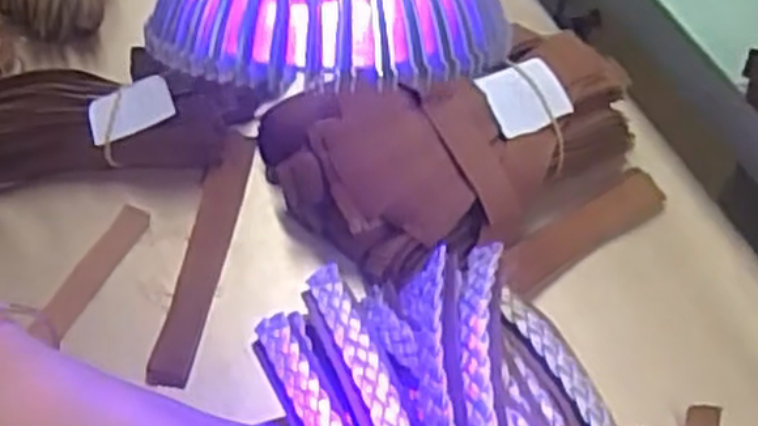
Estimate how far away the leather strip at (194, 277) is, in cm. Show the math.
Edges: (242, 132), (162, 388)
True size ≈ 14.7 cm
Size in the image = √((242 − 162)² + (388 − 132)²) = 268 px
Focal length ≈ 930 px
Depth = focal length × true size ÷ size in the image = 930 × 14.7 ÷ 268 = 51.0 cm
